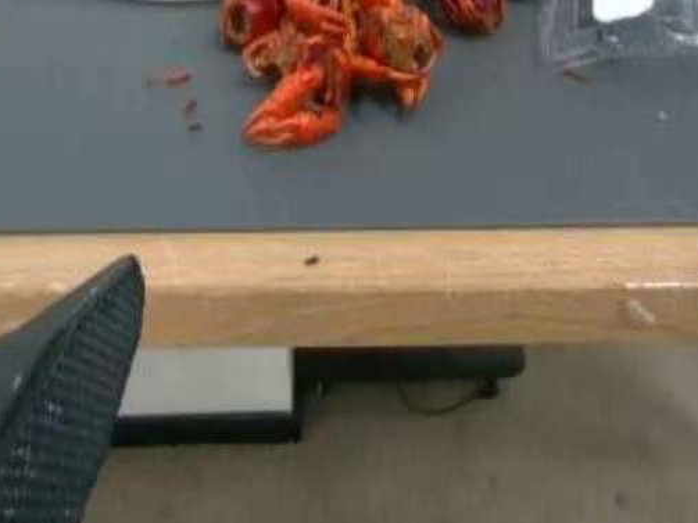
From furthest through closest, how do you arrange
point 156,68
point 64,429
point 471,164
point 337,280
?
point 156,68 > point 471,164 > point 337,280 > point 64,429

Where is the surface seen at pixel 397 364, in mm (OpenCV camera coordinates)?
(94, 145, 1301)

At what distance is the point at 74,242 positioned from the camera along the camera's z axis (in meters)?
0.273

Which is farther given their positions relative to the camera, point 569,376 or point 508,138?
point 569,376

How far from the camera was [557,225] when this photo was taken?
0.912 feet

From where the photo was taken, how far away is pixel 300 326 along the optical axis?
0.258 meters

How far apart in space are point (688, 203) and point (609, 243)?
1.89 inches

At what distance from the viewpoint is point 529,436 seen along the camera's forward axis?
1255mm

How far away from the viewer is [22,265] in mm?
261

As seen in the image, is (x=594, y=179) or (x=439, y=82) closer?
(x=594, y=179)

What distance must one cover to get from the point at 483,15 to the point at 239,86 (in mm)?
154

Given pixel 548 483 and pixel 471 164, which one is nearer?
pixel 471 164

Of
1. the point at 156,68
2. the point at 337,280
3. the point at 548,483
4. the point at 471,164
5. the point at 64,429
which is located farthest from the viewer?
the point at 548,483

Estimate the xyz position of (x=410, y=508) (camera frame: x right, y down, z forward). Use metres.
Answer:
(0.103, 0.308, 1.154)

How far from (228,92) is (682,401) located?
122.7 centimetres

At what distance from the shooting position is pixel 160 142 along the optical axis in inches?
12.78

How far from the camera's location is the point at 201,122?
13.29 inches

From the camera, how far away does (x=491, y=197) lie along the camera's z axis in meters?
0.291

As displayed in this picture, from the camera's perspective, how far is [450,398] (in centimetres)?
131.8

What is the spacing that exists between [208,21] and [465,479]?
0.910m

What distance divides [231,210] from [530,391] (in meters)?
1.140

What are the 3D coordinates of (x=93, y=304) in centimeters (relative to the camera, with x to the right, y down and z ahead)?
(-3.7, 0.5, 10.0)

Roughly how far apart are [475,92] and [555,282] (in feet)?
0.428
